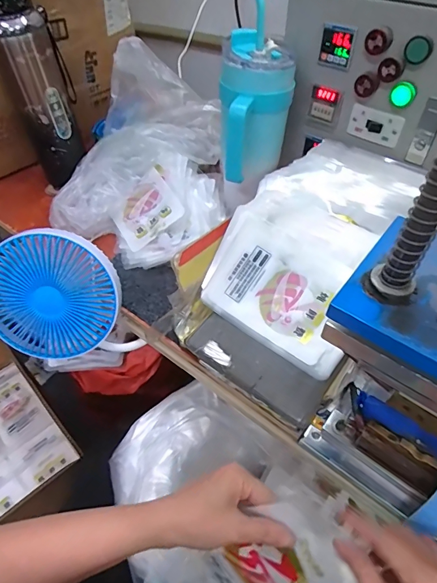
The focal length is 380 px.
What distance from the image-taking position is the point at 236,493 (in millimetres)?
342

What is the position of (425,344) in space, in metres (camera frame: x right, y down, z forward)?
(0.126, 0.032, 0.232)

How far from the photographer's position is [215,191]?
0.679 meters

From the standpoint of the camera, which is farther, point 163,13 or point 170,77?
point 163,13

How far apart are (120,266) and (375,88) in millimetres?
439

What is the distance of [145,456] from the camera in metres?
0.493

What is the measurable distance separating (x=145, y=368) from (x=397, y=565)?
0.514m

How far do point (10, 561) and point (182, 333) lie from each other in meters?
0.283

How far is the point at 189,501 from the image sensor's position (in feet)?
1.086

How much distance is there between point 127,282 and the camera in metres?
0.575

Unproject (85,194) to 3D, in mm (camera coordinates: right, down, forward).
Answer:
(-214, -155, 609)

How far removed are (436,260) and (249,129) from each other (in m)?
0.343

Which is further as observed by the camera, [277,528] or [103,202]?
[103,202]

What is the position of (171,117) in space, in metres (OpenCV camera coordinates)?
(-0.085, -0.316, 0.688)

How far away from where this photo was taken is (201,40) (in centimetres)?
79.9

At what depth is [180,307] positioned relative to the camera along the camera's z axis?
0.502 m

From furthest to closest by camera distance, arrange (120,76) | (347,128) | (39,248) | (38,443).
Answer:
(38,443), (120,76), (347,128), (39,248)

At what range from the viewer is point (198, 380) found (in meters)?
0.592

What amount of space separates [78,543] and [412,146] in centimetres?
59.0

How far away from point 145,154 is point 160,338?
30.2 centimetres

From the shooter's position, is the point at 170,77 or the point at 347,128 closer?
the point at 347,128

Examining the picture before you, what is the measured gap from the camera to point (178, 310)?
0.503m

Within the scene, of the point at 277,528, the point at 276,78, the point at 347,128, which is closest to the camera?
the point at 277,528
